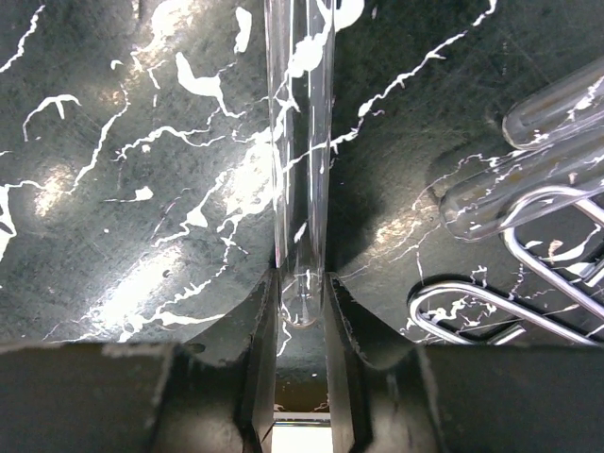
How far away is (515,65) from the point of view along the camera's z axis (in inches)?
4.09

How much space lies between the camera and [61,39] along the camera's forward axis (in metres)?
0.109

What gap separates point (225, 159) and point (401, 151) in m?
0.059

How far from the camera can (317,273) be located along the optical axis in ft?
0.482

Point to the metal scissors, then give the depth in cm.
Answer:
(494, 297), 14.7 cm

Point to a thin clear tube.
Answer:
(300, 142)

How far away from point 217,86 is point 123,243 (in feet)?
0.255

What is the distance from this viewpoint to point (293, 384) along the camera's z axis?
19.2 cm

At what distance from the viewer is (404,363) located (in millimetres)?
41

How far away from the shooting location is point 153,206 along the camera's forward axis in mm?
139

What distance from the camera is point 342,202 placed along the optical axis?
0.132 meters

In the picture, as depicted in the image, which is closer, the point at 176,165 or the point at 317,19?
the point at 317,19

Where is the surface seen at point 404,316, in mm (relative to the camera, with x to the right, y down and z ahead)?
(43, 37, 160)

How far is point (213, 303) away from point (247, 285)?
0.066ft

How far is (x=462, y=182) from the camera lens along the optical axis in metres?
0.124

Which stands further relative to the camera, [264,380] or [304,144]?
[304,144]

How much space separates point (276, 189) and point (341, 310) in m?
0.051

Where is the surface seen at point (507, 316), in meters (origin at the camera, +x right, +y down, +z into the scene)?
(0.085, 0.036, 0.155)

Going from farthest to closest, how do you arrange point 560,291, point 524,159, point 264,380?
1. point 560,291
2. point 524,159
3. point 264,380
